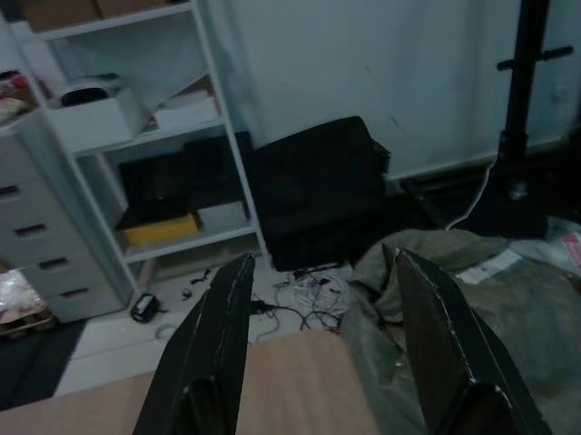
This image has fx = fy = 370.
How far is point column 17, row 322 from me, looking through this camera? No need to be exact. Say it as you would aloud.
One hundred twenty-nine centimetres

What distance is point column 553, row 244 from the camera at? No need to be exact. Say it as you would aloud.
Ninety-three centimetres

How far away does point column 412, row 234 sit from the point where this was shot? No need to be exact. Say it as you would aloud.
Seventy-two centimetres

Estimate the distance from the camera to point column 415, row 303. No need to be exact. Say it as you would aloud.
Nine centimetres

Looking at this photo, would you say point column 382, row 364 is nearer to the camera than point column 30, row 131?
Yes

From the camera, how far is point column 24, row 134? No need to be exact. Say it as you would aloud.
One hundred one centimetres

